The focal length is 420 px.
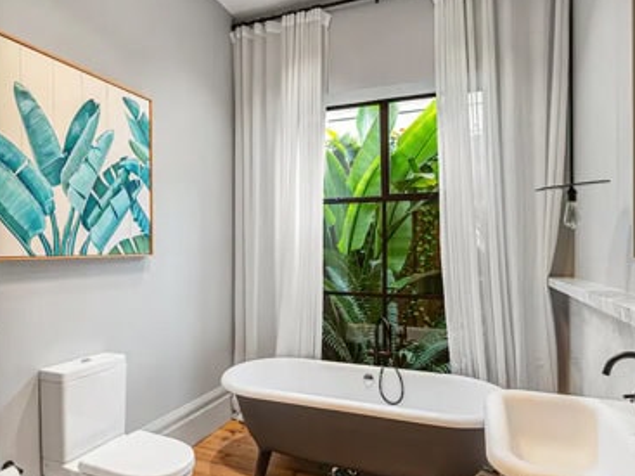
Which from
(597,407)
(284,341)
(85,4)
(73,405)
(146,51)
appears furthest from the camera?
(284,341)

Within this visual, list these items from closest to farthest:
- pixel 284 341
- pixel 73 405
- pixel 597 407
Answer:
pixel 597 407 → pixel 73 405 → pixel 284 341

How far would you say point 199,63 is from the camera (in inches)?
119

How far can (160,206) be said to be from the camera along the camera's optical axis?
2.61m

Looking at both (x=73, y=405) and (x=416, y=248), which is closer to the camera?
(x=73, y=405)

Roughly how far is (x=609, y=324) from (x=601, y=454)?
64 centimetres

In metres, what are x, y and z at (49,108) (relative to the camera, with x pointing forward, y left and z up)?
(1.88, 1.20, 0.57)

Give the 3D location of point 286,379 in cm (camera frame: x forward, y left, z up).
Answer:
(290, 22, -101)

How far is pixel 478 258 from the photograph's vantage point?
106 inches

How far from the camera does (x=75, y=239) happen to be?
6.45ft

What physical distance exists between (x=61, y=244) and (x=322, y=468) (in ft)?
6.49

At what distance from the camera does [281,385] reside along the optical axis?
2.88 meters

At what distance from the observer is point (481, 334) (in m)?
2.63

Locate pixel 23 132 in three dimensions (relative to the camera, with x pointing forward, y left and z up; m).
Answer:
(1.76, 1.23, 0.44)

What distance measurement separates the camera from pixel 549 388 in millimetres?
2466

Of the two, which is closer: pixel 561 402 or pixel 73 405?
pixel 561 402

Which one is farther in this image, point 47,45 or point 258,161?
point 258,161

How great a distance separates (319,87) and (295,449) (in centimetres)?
239

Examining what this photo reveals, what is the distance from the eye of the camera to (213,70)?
3.17 metres

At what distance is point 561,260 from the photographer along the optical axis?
257cm

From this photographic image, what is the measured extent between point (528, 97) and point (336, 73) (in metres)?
1.29

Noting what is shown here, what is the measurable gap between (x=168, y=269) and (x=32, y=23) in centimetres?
142

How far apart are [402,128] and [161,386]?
8.27 ft
